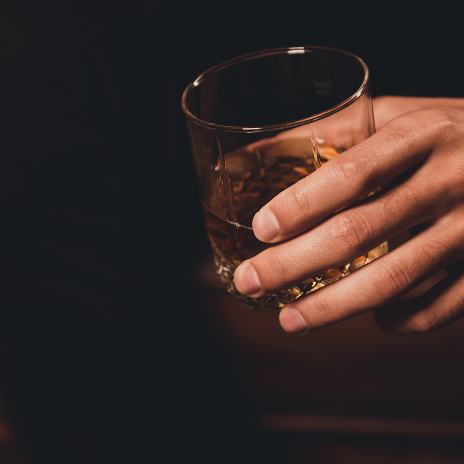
- I need the depth offset of the point at (450,196) relative to the glass rim at (277,125), please. Use m. Use a full sentence.
- Taking the glass rim at (277,125) as the reference, the point at (450,196) is farther away by 0.057 metres.
- How far apart are the glass rim at (277,125) and the glass tumbler at (272,145) in real space, point to point, in m? Use a full sentence.
- The Euclidean distance from the glass rim at (277,125) to the glass tumbler at (272,145) measures 0.040 metres.
- The point at (223,206) is how far from the camera, in m? Tell me briefly.
- The point at (223,206) sits 0.370 metres from the camera.
- Need depth of the glass tumbler at (272,145) from the camera. Use m. Use a full sentence.
- The glass tumbler at (272,145) appears at a camera distance of 0.361 metres.
- Could you check if the point at (360,172) is closer to the camera than 0.2 metres? (Y/N)
- N
- Looking at this photo, what's the depth of the point at (460,136), in m? Use a full sentence.
- In this image, the depth of the point at (460,136) is roughly 0.378 metres.
